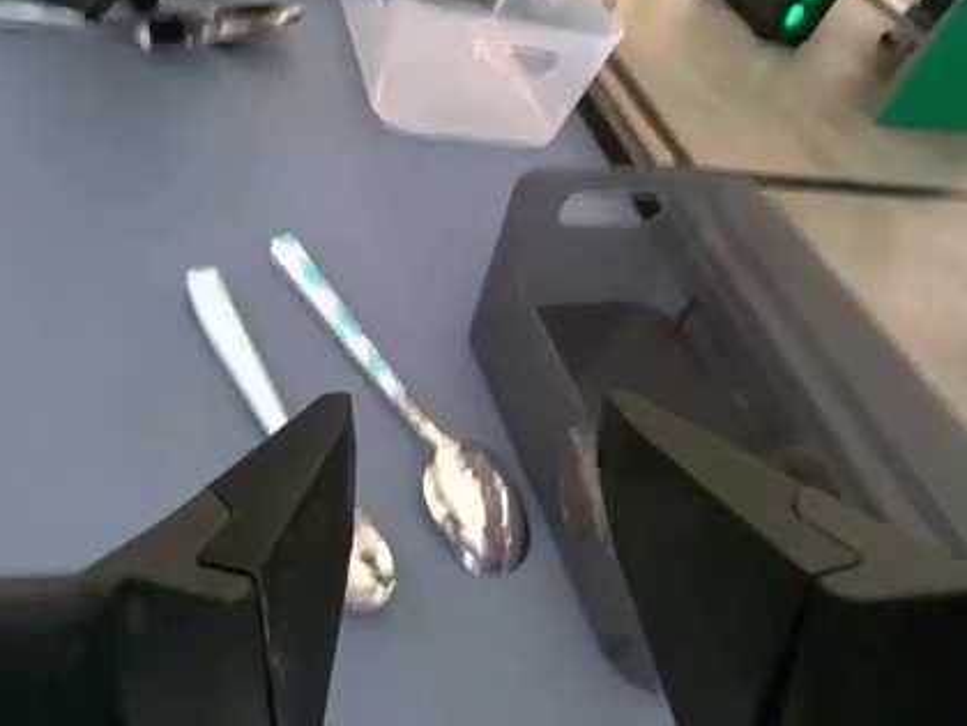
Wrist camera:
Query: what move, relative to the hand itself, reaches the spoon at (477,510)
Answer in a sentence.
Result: It's 21 millimeters right, 119 millimeters down and 152 millimeters forward.
